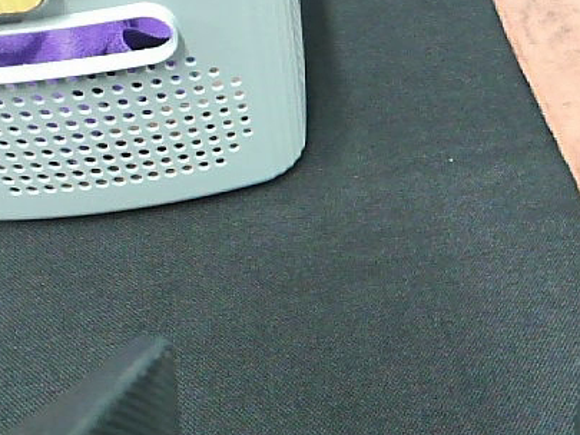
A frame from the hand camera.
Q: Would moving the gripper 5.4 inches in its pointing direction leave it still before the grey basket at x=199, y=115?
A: Yes
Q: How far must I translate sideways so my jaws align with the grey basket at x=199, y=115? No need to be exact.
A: 10 centimeters left
